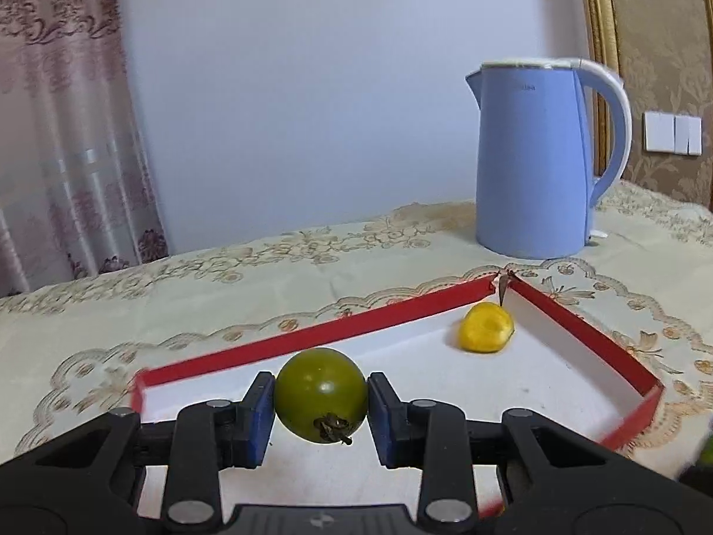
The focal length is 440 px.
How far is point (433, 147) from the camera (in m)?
1.190
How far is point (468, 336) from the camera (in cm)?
32.1
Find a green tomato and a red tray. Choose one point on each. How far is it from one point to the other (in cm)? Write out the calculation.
Green tomato: pixel (320, 393), depth ≈ 12.9 cm
Red tray: pixel (595, 333), depth ≈ 26.9 cm
Gap across the image ≈ 19.6 cm
Depth gap = 26.9 - 12.9 = 14.0 cm
Total distance = √(gap across the image² + depth gap²) = √(19.6² + 14.0²) = 24.1 cm
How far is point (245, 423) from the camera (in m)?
0.103
